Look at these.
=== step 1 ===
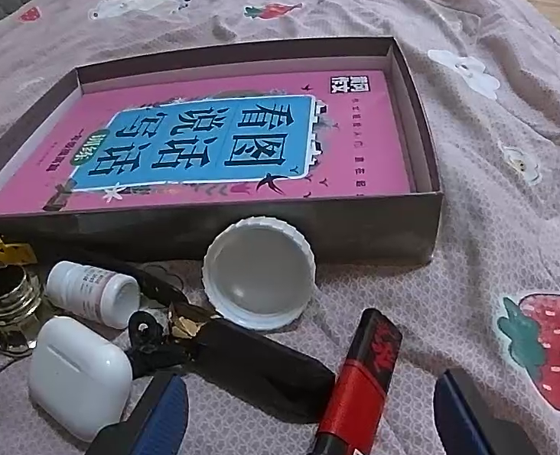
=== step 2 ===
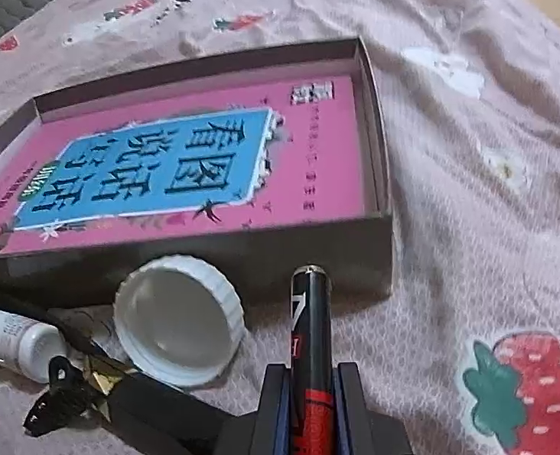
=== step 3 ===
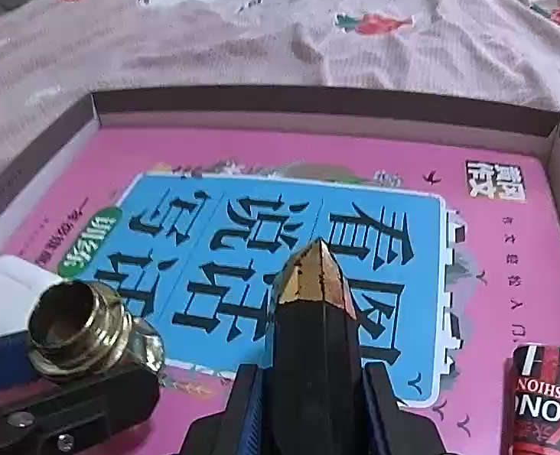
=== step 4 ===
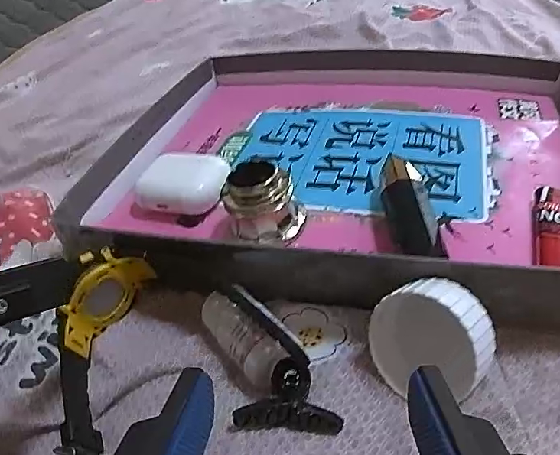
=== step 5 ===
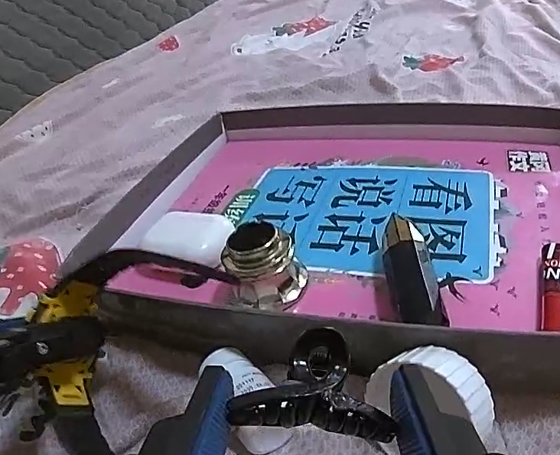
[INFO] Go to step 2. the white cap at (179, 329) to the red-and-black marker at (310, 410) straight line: 91 mm
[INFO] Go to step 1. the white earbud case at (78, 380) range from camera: 173 mm
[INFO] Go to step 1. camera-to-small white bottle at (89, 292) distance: 215 mm
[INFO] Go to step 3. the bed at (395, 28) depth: 394 mm
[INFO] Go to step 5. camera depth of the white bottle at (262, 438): 183 mm
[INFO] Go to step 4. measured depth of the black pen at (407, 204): 217 mm
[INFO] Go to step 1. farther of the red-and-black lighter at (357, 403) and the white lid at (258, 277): The white lid
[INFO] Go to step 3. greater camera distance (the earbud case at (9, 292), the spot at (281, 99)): The spot at (281, 99)
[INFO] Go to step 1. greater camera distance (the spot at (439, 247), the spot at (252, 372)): The spot at (439, 247)
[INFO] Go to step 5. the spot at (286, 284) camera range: 235 mm
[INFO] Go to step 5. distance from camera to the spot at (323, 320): 183 mm
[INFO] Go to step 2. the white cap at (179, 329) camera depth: 177 mm
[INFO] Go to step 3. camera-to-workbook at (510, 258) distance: 188 mm
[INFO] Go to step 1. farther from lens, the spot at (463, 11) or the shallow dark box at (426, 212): The spot at (463, 11)
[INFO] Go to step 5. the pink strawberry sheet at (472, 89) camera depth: 429 mm
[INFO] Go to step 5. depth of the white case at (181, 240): 273 mm
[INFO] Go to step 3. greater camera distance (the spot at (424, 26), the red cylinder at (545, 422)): The spot at (424, 26)
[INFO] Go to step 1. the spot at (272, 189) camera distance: 271 mm
